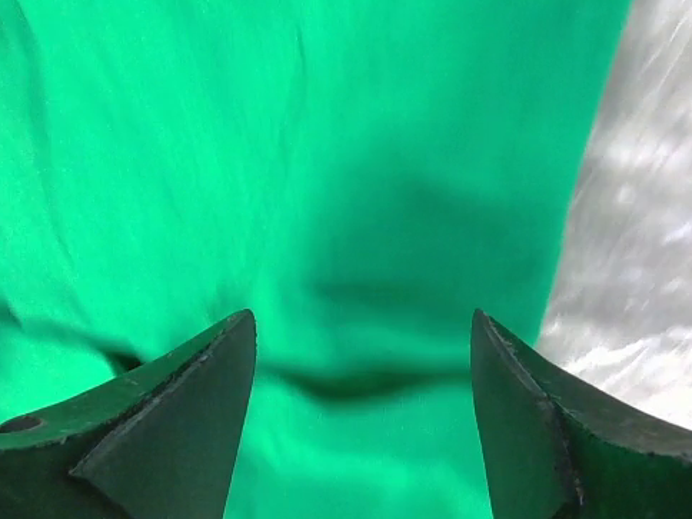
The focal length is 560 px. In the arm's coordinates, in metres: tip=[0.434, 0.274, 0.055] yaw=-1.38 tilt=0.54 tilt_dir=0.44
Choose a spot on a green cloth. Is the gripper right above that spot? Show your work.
Green cloth: at (316, 122)
Where the gripper would land: (377, 283)
Gap right in the image ≈ -0.017 m
Gap up in the image ≈ 0.049 m
Image right, in the arm's axes = (cos(yaw), sin(yaw)) = (cos(-1.38), sin(-1.38)) = (0.190, -0.982)
Image up, in the arm's axes = (-sin(yaw), cos(yaw)) = (0.982, 0.190)
Move = gap right * image right + gap up * image up = -0.017 * (0.190, -0.982) + 0.049 * (0.982, 0.190) = (0.045, 0.026) m
Target = tip + move = (0.434, 0.274) + (0.045, 0.026) = (0.479, 0.300) m
Distance to move = sqrt(0.045^2 + 0.026^2) = 0.052 m
Lined up (within 0.02 m)? 0.052 >= 0.02, so no
